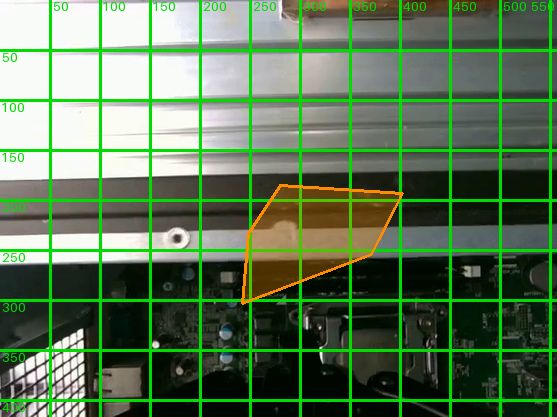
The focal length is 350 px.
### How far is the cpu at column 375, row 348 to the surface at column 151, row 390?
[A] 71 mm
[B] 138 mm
[B]

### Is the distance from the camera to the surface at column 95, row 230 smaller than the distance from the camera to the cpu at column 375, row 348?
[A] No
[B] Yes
[B]

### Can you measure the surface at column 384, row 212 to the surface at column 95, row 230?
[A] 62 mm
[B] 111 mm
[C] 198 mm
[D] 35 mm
[A]

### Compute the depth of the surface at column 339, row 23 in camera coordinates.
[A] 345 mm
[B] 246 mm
[B]

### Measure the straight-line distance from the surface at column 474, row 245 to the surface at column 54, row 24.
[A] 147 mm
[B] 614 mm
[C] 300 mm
[C]

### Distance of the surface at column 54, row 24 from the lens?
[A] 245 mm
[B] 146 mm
[A]

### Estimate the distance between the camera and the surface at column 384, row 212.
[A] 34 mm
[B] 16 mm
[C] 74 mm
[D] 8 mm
[C]

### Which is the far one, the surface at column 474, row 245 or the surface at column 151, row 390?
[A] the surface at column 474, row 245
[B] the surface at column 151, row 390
[B]

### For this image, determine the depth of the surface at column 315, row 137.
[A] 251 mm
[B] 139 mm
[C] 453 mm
[A]

